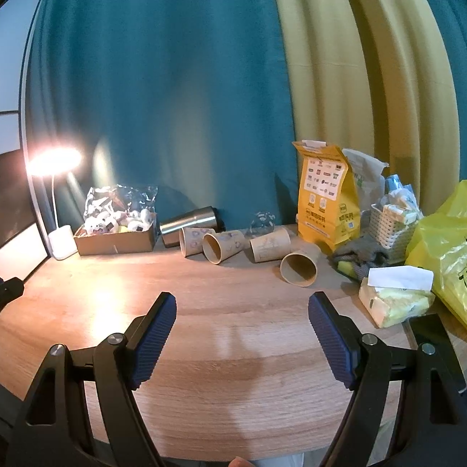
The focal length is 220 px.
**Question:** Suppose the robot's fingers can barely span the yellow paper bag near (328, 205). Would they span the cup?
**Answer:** Yes

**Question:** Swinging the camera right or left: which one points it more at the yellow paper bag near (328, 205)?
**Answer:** Right

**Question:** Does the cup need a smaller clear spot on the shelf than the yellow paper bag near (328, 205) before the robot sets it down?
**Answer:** Yes

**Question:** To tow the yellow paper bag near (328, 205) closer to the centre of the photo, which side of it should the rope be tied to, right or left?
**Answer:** Left

